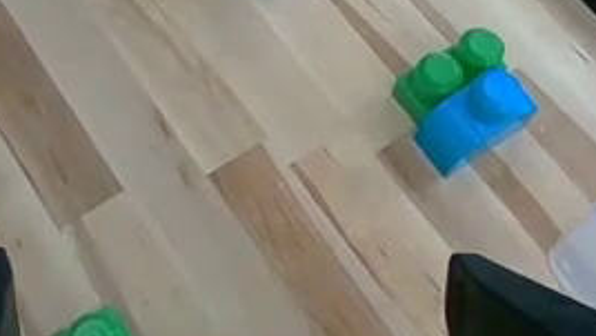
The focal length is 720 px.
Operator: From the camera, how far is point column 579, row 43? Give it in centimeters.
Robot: 47.7
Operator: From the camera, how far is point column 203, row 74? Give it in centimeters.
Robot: 44.7
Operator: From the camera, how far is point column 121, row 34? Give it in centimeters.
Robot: 45.4
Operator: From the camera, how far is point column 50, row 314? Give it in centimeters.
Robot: 38.4
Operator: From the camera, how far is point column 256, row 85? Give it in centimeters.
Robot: 44.7
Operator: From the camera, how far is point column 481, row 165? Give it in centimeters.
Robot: 43.9
